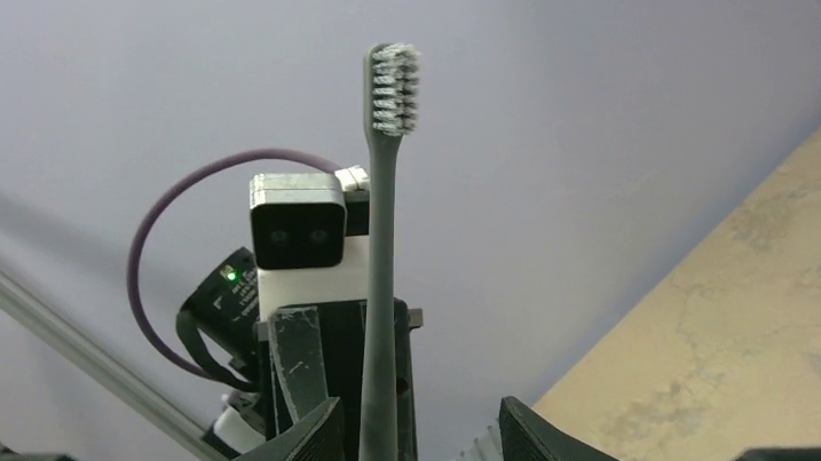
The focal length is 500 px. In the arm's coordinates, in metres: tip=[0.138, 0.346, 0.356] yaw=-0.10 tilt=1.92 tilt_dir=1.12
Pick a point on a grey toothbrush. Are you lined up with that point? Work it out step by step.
Grey toothbrush: pixel (392, 57)
Where the gripper would land if it went straight down: (422, 403)
Offset right in the image ≈ 0.059 m (measured in the arm's xy plane; from this camera angle, the point appears left of the landing spot)
Offset up in the image ≈ -0.019 m (measured in the arm's xy plane; from this camera angle, the point appears above the landing spot)
Image right, in the arm's axes = (cos(yaw), sin(yaw)) = (cos(-0.10), sin(-0.10)) = (0.995, -0.100)
Image up, in the arm's axes = (-sin(yaw), cos(yaw)) = (0.100, 0.995)
Move = offset right × image right + offset up × image up = 0.059 × (0.995, -0.100) + (-0.019) × (0.100, 0.995) = (0.057, -0.025) m
Goal = tip + move = (0.138, 0.346) + (0.057, -0.025) = (0.195, 0.321) m
Distance to move = √(0.057² + (-0.025)²) = 0.062 m
Lined up (within 0.02 m)? 0.062 ≥ 0.02, so no
